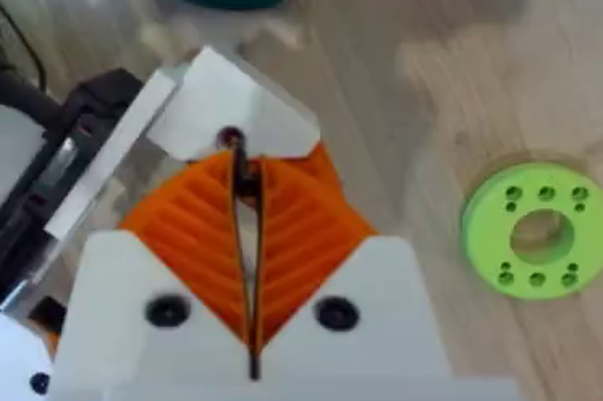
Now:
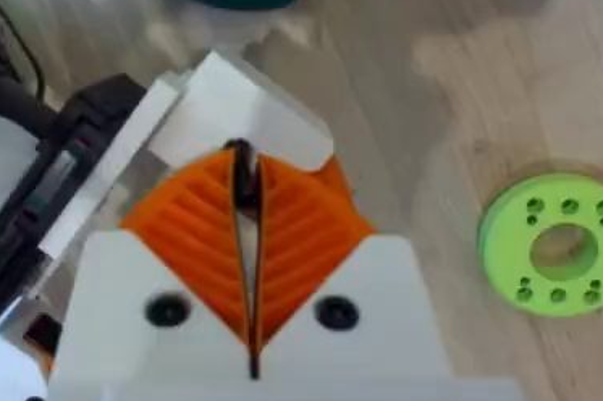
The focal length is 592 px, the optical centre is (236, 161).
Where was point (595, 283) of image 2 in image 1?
[572, 267]
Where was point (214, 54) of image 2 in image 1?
[207, 49]
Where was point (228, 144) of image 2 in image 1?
[224, 136]
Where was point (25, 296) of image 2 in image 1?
[30, 280]
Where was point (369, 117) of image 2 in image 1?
[355, 111]
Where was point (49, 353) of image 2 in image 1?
[54, 333]
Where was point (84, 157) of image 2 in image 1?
[87, 145]
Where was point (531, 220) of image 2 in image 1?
[510, 207]
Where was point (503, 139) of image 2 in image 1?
[483, 131]
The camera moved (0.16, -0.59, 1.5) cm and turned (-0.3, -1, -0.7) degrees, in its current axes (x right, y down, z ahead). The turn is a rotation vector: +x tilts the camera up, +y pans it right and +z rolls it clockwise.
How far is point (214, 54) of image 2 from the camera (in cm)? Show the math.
Same point in image 1: (207, 49)
Lens distortion: small
With the camera's turn undone = (207, 49) rotated by (0.3, 1, 0.7) degrees = (219, 46)
Disparity in y = 46 - 54 = -8 px, too small to triangulate
Depth ≈ 18.6 cm
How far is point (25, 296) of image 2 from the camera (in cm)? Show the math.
Same point in image 1: (30, 280)
Lens distortion: small
With the camera's turn undone = (30, 280) rotated by (0.3, 1, 0.7) degrees = (40, 274)
Disparity in y = 274 - 296 = -22 px
Pixels from centre = 274 - 161 = 113 px
Depth = (focal length × move down - pixels from centre × move ahead) / disparity = (592 × (-0.59) - 113 × 1.5) / (-22) = (-349.28 - 169.5) / (-22) = -518.78 / (-22) = 23.6 cm
